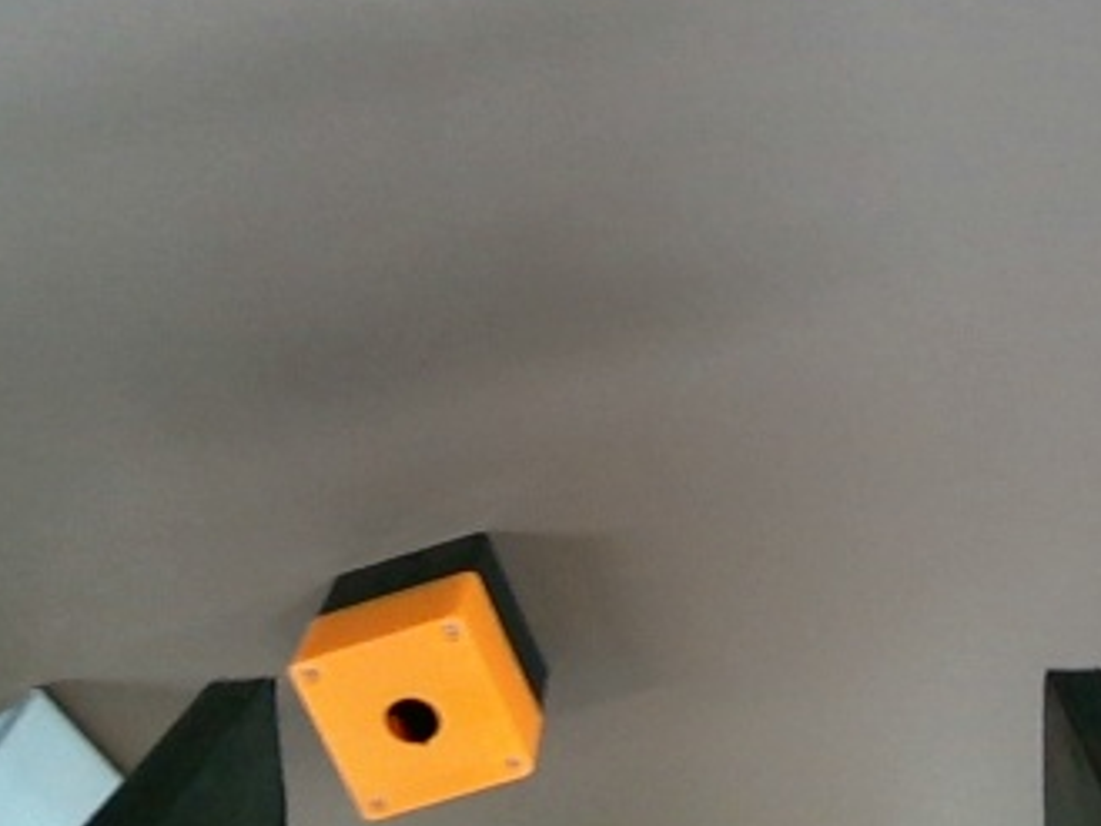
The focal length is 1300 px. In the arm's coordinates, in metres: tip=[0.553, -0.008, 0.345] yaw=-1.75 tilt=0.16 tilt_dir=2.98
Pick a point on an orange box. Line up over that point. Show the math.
Orange box: at (416, 663)
Spot straight below the gripper: (706, 134)
Gap right in the picture: about -0.113 m
Gap up in the picture: about -0.191 m
Picture right, in the arm's axes = (cos(yaw), sin(yaw)) = (cos(-1.75), sin(-1.75)) = (-0.178, -0.984)
Picture up, in the arm's axes = (-sin(yaw), cos(yaw)) = (0.984, -0.178)
Move = gap right * picture right + gap up * picture up = -0.113 * (-0.178, -0.984) + (-0.191) * (0.984, -0.178) = (-0.168, 0.145) m
Target = tip + move = (0.553, -0.008) + (-0.168, 0.145) = (0.385, 0.137) m
Length of the move = sqrt((-0.168)^2 + 0.145^2) = 0.222 m
Lined up already (within 0.02 m)? 0.222 >= 0.02, so no
